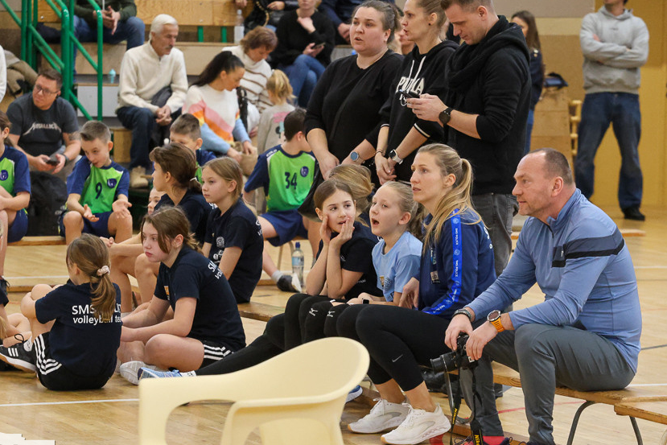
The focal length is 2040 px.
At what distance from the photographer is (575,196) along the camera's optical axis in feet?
22.5

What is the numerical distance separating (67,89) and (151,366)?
32.1ft

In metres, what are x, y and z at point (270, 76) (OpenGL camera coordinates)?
(-0.51, 1.18, -16.57)

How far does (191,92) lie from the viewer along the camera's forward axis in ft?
53.1

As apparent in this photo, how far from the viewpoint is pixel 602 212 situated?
6.98 metres

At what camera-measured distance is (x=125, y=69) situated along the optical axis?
17460 millimetres

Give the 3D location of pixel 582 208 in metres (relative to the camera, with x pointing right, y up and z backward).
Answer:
(0.83, 0.05, -6.78)

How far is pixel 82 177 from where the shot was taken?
13.5 m

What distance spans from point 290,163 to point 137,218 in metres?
4.36

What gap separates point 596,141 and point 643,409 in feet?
47.5

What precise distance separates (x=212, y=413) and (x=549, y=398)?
212 centimetres

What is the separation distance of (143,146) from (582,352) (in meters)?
11.1

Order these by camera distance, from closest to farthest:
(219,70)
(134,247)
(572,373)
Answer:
(572,373)
(134,247)
(219,70)

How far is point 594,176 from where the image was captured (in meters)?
22.0

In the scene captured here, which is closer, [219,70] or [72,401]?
[72,401]

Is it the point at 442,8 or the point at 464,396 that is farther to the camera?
the point at 442,8

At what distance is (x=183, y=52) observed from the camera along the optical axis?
65.8 ft

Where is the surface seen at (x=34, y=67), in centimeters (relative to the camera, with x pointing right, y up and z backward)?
(-291, 150, -1982)

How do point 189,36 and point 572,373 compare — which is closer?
point 572,373

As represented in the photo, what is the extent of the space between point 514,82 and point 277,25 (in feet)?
37.1

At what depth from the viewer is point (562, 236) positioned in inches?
267

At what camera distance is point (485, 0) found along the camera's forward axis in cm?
837

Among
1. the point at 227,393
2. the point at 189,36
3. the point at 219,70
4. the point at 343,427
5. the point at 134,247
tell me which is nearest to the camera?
the point at 227,393
